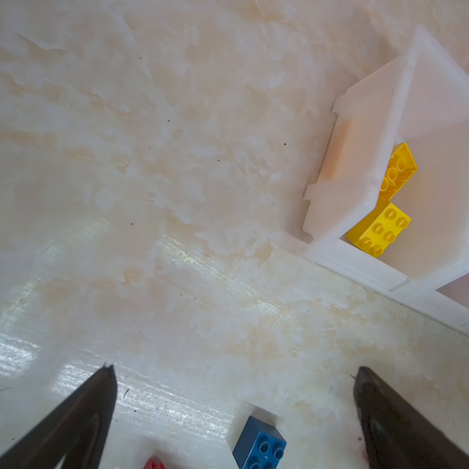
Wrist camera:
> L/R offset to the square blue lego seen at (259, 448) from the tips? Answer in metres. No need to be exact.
right 0.02 m
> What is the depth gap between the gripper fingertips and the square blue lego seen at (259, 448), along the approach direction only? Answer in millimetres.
about 55 mm
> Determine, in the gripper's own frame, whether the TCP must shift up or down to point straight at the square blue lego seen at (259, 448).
down
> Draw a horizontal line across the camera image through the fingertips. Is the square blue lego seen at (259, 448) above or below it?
below
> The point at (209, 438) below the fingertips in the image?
yes
